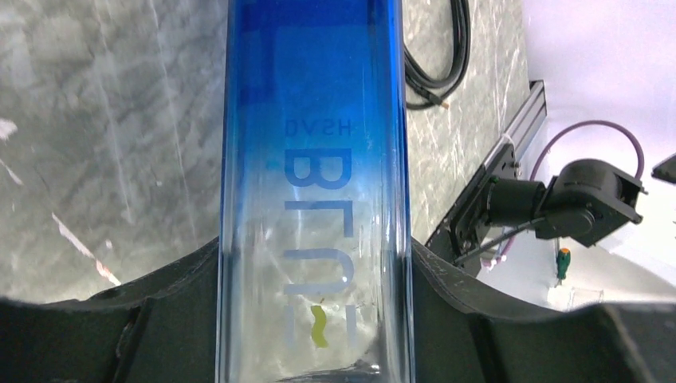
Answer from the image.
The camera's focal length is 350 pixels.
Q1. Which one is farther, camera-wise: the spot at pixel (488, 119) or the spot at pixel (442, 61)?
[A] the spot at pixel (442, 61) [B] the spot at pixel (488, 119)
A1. [B]

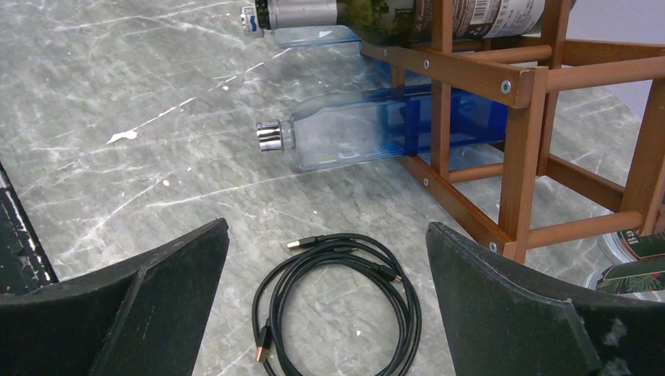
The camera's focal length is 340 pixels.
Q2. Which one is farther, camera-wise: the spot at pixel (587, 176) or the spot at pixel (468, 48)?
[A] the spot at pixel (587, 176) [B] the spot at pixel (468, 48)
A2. [B]

